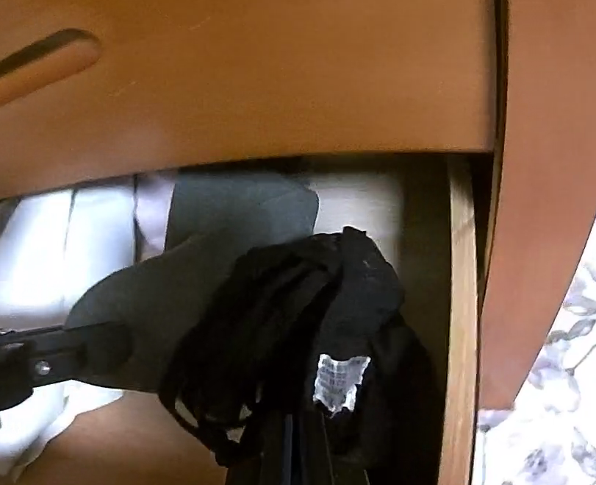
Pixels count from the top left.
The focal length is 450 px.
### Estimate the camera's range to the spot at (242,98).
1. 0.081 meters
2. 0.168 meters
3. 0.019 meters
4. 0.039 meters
2

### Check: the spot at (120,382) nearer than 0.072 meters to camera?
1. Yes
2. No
2

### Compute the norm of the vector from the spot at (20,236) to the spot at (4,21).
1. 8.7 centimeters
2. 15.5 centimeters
2

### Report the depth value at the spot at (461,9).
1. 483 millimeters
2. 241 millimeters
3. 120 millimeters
3

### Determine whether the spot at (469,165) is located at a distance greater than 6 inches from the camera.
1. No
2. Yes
2

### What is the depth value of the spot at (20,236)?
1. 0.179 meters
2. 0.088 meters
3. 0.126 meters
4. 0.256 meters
4

